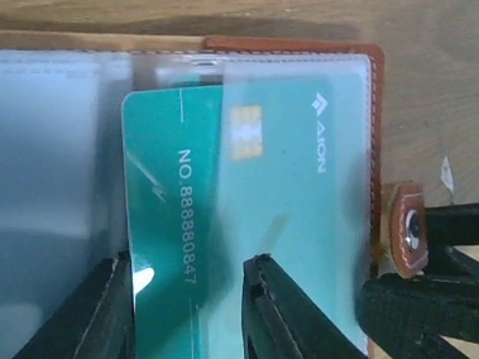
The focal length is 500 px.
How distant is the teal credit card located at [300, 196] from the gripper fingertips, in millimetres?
Approx. 35 millimeters.

